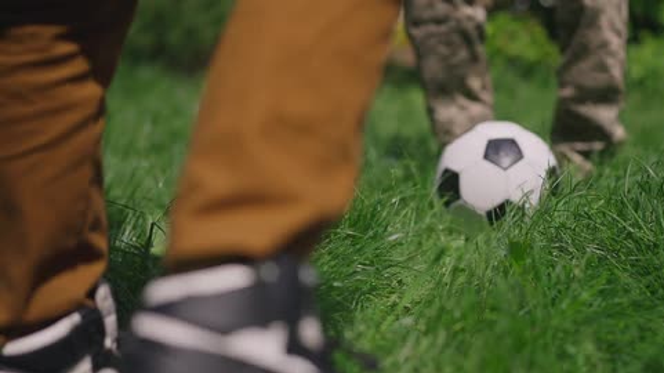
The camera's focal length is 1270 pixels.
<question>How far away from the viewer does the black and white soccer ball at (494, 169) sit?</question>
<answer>232.9cm</answer>
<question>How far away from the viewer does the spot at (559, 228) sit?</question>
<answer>202.2cm</answer>
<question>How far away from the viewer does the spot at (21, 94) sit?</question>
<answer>163.9cm</answer>
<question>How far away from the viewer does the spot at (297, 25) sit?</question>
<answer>147.9cm</answer>
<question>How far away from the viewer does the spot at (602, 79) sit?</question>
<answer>273.9cm</answer>
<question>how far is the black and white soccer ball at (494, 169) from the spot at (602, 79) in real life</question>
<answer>53.0cm</answer>
